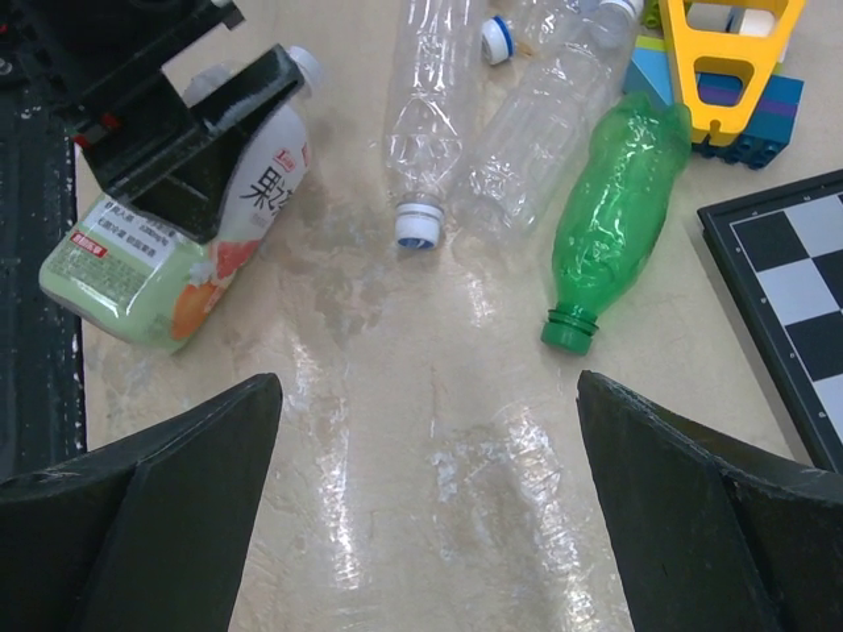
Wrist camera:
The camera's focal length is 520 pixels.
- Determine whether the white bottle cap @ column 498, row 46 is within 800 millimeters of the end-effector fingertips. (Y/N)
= Y.
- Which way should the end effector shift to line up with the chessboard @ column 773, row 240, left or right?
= right
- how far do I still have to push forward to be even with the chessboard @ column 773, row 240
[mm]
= 163
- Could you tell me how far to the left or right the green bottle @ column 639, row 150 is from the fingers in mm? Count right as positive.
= 123
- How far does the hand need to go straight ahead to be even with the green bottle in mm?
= 191
